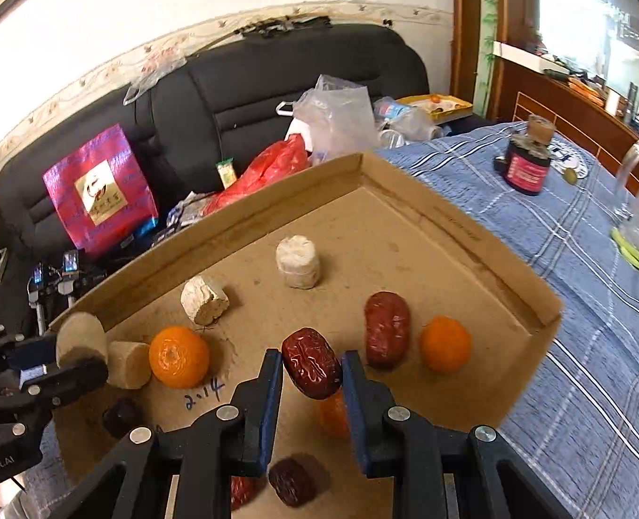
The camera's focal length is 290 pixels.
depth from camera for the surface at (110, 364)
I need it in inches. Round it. 5
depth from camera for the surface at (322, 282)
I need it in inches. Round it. 8
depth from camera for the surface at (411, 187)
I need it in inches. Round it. 8
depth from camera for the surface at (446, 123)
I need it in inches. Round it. 34
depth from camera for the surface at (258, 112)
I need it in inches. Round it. 33
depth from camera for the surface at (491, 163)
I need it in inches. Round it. 12
